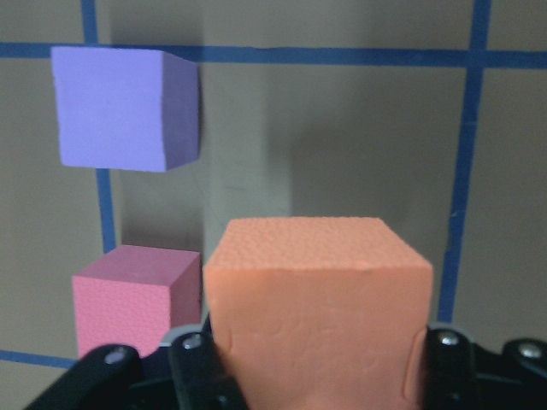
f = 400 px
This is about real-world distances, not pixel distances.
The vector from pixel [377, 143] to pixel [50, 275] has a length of 26.0 centimetres.
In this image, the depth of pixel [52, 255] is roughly 30.1 centimetres.
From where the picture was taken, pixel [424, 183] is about 25.5 centimetres away.
